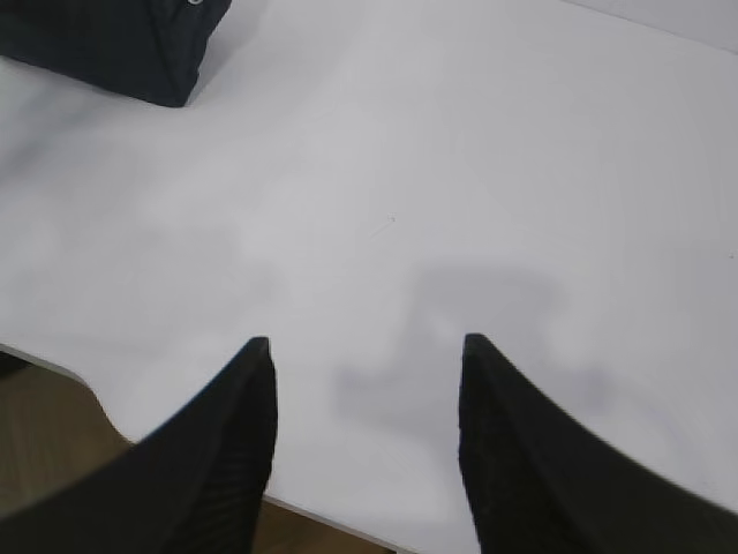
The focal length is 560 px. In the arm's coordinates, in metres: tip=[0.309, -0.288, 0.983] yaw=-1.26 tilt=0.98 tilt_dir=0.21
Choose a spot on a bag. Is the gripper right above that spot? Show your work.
Bag: at (115, 39)
Where the gripper would land: (299, 516)
Error right in the image ≈ -0.151 m
Error up in the image ≈ 0.313 m
Image right, in the arm's axes = (cos(yaw), sin(yaw)) = (cos(-1.26), sin(-1.26)) = (0.306, -0.952)
Image up, in the arm's axes = (-sin(yaw), cos(yaw)) = (0.952, 0.306)
Move = error right · image right + error up · image up = -0.151 · (0.306, -0.952) + 0.313 · (0.952, 0.306) = (0.252, 0.240) m
Target = tip + move = (0.309, -0.288) + (0.252, 0.240) = (0.561, -0.048) m
Distance to move = √(0.252² + 0.240²) = 0.348 m
Lined up (within 0.02 m)? 0.348 ≥ 0.02, so no
